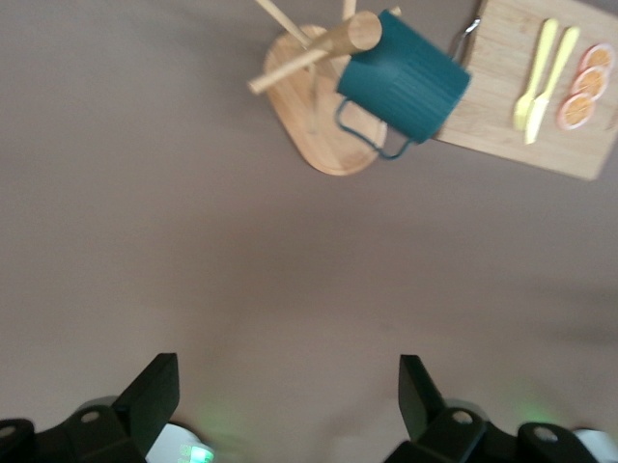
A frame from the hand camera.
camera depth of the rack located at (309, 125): 55 cm
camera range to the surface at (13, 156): 50 cm
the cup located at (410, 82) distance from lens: 31 cm
